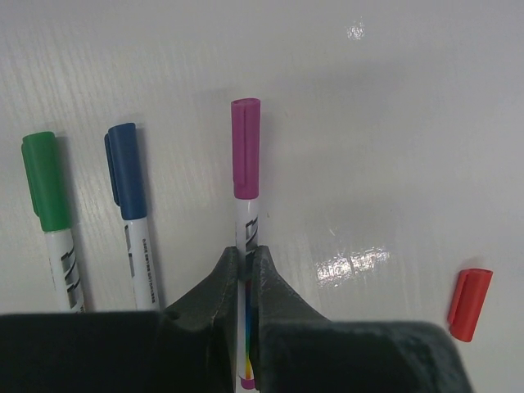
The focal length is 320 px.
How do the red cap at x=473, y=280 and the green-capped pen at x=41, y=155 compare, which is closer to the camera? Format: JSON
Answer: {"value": "green-capped pen"}
